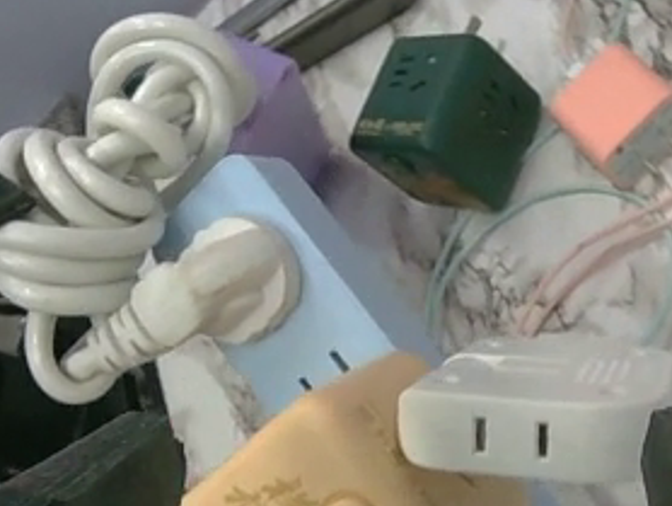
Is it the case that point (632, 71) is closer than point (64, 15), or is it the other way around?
point (632, 71)

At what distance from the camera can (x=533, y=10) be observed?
458 mm

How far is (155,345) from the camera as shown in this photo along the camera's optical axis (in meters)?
0.25

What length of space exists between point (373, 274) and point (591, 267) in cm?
13.6

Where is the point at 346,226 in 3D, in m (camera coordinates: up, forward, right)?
(0.013, 0.493, 0.007)

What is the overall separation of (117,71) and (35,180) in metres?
0.05

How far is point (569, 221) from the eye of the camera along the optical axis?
1.299ft

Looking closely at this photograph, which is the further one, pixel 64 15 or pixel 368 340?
pixel 64 15

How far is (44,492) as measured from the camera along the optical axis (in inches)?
4.25

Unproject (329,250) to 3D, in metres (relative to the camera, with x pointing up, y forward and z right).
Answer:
(0.000, 0.270, -0.001)

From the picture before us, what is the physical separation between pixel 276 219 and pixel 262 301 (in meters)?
0.02

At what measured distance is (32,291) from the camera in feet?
0.81

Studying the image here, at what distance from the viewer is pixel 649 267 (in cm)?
36.0

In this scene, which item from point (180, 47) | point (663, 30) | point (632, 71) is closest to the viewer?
point (180, 47)

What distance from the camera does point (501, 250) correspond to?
1.365 ft

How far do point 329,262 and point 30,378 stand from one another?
33.9 cm

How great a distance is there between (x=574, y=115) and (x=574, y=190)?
35 mm

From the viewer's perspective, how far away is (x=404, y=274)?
0.45 m

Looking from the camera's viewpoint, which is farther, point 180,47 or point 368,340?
point 180,47

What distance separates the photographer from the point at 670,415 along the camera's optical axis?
0.428 ft

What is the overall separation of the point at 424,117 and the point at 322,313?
153 millimetres

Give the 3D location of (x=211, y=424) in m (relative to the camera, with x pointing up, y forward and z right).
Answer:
(-0.091, 0.509, -0.065)

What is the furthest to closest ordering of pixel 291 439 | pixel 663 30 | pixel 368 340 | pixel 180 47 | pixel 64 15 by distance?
pixel 64 15 > pixel 663 30 > pixel 180 47 > pixel 368 340 > pixel 291 439
